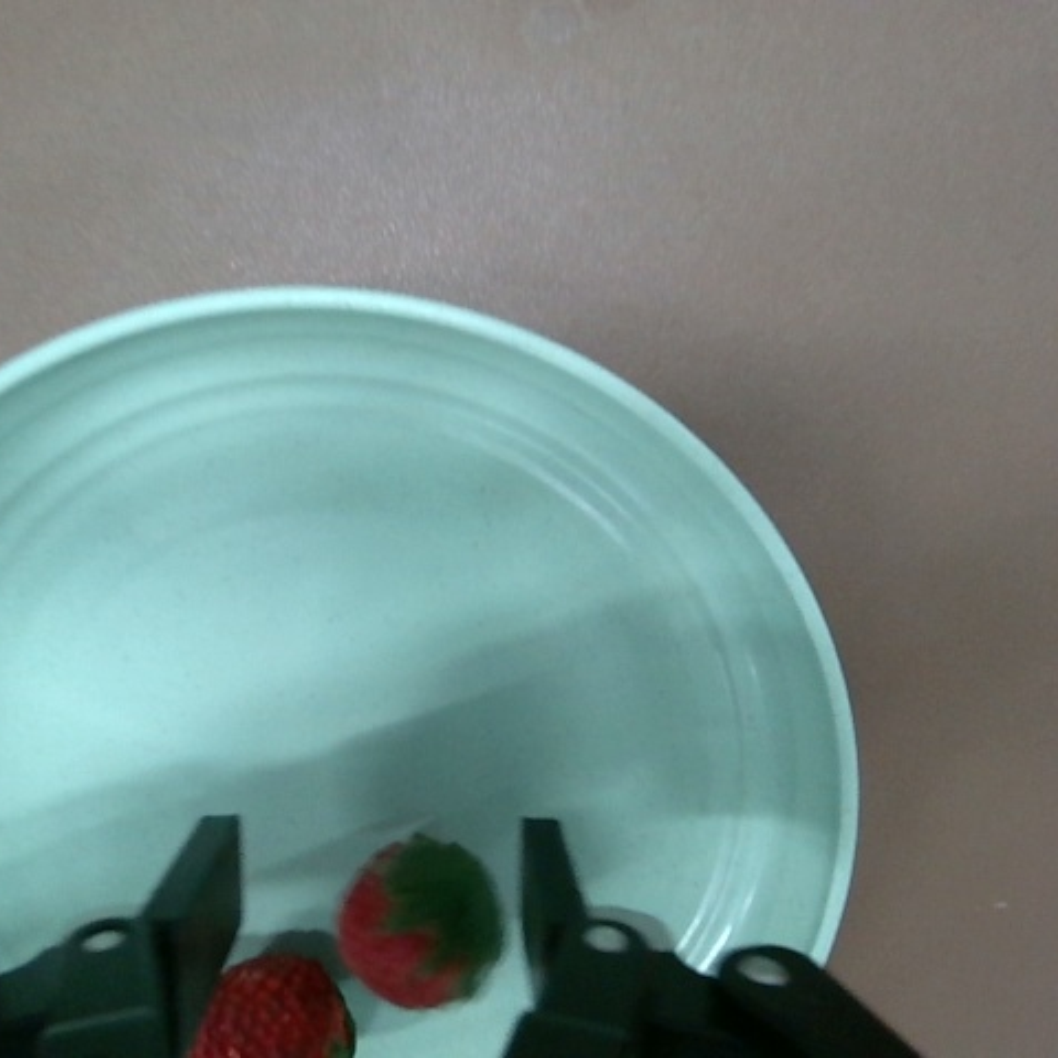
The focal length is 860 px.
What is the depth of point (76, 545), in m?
0.16
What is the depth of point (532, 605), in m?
0.17
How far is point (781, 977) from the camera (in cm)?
10.4
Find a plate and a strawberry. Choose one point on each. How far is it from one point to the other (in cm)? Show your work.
Plate: at (353, 571), depth ≈ 16.5 cm
Strawberry: at (417, 920), depth ≈ 15.2 cm
Offset across the image ≈ 6.3 cm
Depth offset = 16.5 − 15.2 = 1.3 cm
Total distance = √(offset across the image² + depth offset²) = √(6.3² + 1.3²) = 6.4 cm
